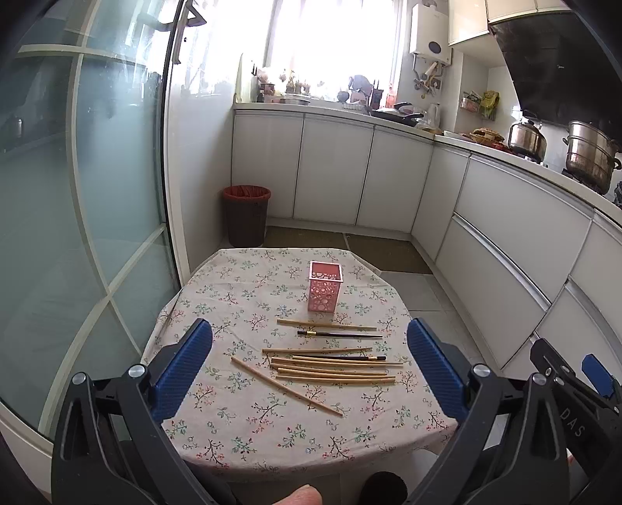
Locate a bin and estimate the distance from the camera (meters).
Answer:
(246, 216), 1.186 meters

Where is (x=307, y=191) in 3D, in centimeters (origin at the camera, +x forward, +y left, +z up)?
(141.8, 2.6, 38.0)

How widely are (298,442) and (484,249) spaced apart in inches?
38.71

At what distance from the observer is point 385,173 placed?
4.434ft

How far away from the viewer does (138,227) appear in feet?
1.276

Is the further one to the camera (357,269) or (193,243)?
(193,243)

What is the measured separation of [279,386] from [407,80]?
7.034 feet

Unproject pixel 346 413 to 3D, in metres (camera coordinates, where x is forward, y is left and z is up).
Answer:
(0.361, -0.064, -0.287)

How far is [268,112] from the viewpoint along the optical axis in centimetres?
115.5

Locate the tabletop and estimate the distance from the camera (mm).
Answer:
[241,434], 300 mm

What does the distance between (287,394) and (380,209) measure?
1321 millimetres

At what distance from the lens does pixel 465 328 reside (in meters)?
0.930

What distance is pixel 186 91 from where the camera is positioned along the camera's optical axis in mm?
593

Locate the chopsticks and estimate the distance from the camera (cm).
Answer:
(334, 362), 45.8 cm

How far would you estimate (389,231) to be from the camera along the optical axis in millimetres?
1575

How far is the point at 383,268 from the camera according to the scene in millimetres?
1297

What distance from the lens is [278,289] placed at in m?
0.641

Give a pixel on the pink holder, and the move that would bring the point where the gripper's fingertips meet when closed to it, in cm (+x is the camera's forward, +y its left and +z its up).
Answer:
[324,287], offset (42.0, -3.1, -4.2)

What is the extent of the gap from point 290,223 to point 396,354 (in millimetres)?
1176

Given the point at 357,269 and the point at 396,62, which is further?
the point at 396,62

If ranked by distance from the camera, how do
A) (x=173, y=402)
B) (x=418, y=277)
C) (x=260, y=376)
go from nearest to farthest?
(x=173, y=402), (x=260, y=376), (x=418, y=277)
